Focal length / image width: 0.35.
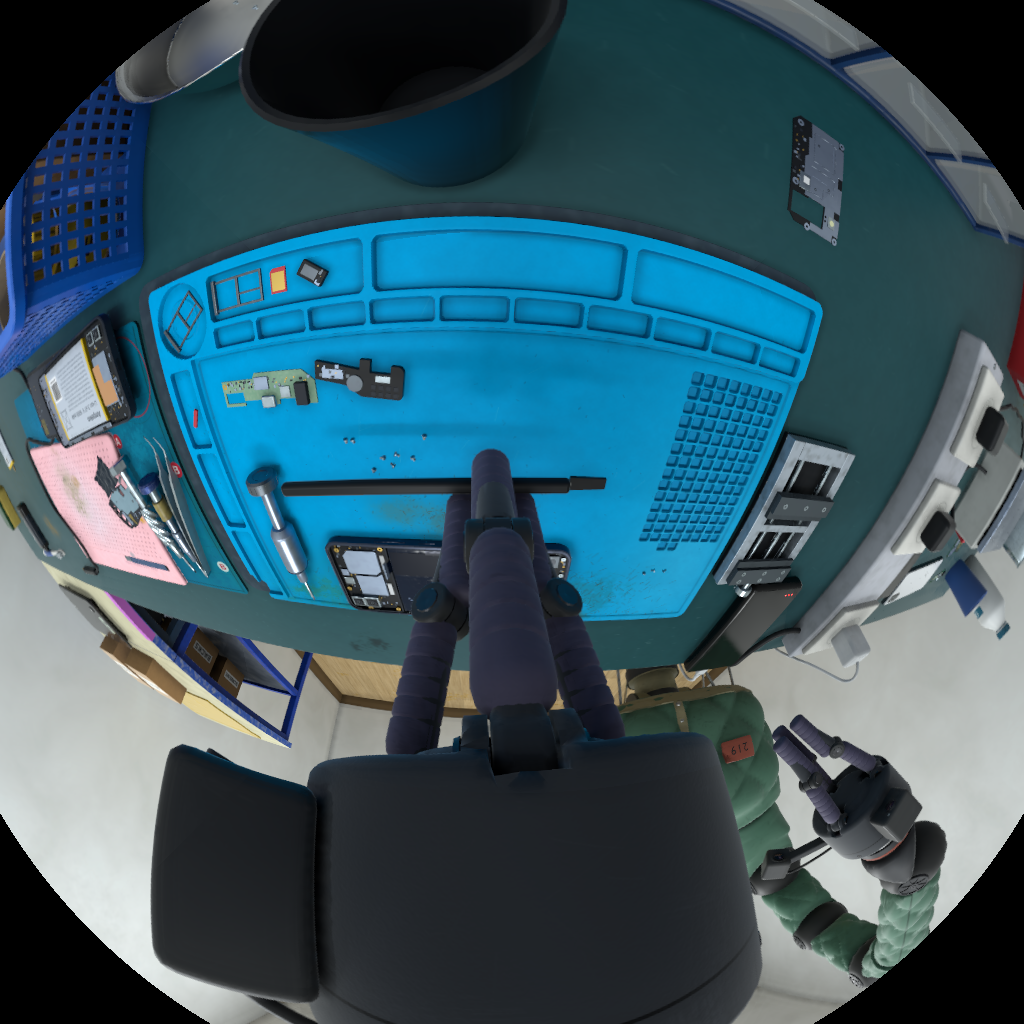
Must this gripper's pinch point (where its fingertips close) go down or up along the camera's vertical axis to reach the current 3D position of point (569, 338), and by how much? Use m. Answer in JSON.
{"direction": "up", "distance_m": 0.072}

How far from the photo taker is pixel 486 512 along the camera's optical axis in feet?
0.307

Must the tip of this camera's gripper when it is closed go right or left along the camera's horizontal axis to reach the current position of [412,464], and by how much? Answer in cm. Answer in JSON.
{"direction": "left", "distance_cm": 4.3}

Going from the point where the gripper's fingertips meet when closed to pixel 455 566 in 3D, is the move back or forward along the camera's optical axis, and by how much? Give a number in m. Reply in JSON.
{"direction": "back", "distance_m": 0.023}

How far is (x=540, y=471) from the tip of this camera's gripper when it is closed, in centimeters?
5.8

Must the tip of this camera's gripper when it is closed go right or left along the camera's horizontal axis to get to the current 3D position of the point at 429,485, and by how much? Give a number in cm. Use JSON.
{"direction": "left", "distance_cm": 2.4}

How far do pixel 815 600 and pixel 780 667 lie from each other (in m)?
1.837

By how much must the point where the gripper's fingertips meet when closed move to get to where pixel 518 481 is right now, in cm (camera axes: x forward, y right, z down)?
(0.3, 1.0, -1.0)

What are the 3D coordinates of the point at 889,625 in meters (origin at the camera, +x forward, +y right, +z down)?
(0.823, 1.552, 0.467)

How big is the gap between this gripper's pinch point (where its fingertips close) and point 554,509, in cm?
7.3

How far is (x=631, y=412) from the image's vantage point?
15.9 cm

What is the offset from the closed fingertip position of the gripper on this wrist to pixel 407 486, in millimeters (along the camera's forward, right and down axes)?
(0, -32, -8)

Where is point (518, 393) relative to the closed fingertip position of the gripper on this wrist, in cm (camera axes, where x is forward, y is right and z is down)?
(2.3, 1.0, -5.1)

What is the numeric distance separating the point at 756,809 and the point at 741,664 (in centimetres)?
187.4

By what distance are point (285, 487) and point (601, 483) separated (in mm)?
130

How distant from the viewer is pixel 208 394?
0.141 metres

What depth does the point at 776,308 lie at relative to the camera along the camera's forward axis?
119 millimetres

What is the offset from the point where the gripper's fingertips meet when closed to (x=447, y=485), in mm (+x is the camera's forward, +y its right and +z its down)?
(1, -17, -8)

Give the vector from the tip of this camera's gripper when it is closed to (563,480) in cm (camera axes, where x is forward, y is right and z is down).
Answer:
(0.5, 2.7, -1.1)

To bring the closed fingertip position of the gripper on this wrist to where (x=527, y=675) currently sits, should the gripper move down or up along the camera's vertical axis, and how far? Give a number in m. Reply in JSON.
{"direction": "down", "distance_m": 0.024}
